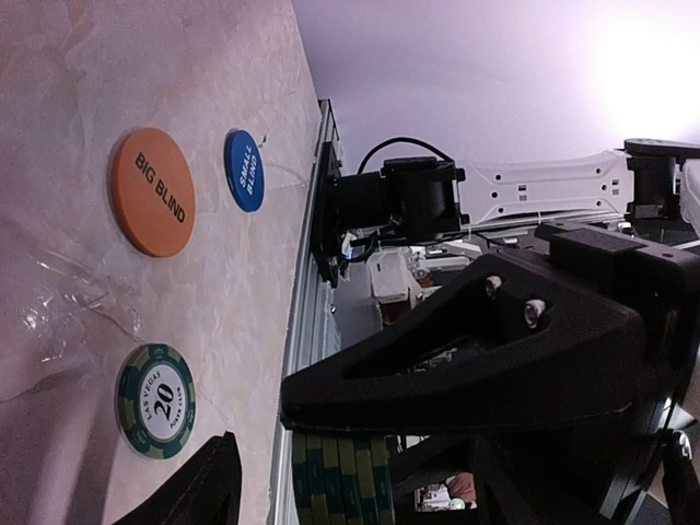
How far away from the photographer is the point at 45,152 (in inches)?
3.05

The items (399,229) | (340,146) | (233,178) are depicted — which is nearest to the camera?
(233,178)

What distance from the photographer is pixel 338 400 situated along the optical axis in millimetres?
75

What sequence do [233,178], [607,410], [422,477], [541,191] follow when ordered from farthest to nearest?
[541,191], [233,178], [422,477], [607,410]

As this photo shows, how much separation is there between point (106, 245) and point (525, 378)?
11.7 cm

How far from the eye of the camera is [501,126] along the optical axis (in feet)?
1.938

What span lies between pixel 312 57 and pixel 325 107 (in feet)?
0.258

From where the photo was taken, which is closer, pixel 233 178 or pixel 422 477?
pixel 422 477

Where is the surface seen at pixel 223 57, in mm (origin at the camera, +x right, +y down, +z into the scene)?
(-75, -121, 198)

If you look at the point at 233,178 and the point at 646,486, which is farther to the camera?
the point at 233,178

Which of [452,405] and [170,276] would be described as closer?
[452,405]

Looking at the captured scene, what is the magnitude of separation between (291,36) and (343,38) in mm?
138

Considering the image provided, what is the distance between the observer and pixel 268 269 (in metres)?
0.245

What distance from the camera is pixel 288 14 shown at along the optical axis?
36.2 cm

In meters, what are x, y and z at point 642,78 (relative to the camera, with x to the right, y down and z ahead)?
(0.513, -0.325, 0.489)

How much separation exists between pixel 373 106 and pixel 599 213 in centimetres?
37.0

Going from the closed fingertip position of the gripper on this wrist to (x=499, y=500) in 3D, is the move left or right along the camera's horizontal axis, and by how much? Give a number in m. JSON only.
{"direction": "right", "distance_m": 0.033}

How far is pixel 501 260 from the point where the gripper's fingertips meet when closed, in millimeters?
66

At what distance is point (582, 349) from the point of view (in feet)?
0.205

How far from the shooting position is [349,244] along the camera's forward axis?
1.494 ft

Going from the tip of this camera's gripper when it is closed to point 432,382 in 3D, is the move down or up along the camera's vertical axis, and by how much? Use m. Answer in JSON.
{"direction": "up", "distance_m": 0.027}

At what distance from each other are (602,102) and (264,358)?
0.678 m

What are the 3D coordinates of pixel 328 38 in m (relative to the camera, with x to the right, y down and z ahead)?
(-0.032, -0.313, 0.478)

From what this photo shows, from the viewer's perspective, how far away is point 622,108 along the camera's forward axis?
0.543 metres

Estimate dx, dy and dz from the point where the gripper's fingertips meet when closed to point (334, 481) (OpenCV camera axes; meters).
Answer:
(-0.005, -0.007, -0.025)

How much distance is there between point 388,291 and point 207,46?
688 millimetres

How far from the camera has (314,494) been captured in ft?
0.224
